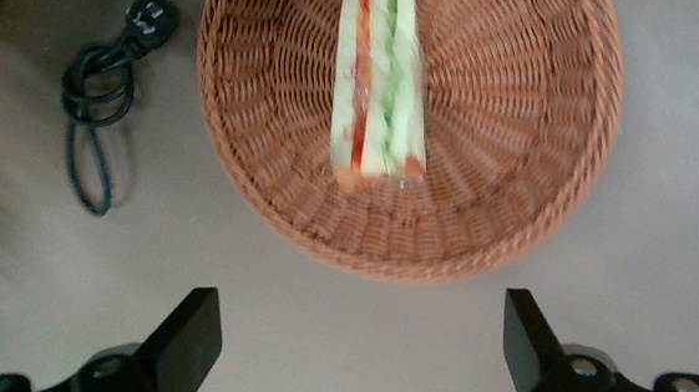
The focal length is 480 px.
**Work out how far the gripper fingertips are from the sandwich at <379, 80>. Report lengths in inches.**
My estimate: 6.4 in.

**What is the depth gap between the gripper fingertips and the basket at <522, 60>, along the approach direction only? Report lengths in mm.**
Approx. 204 mm.

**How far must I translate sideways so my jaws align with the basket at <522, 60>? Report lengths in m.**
Close to 0.101 m right.

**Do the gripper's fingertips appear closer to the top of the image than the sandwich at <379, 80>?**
No.

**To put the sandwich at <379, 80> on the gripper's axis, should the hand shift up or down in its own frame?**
Shift up.

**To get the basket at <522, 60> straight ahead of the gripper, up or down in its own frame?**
Move the gripper up.

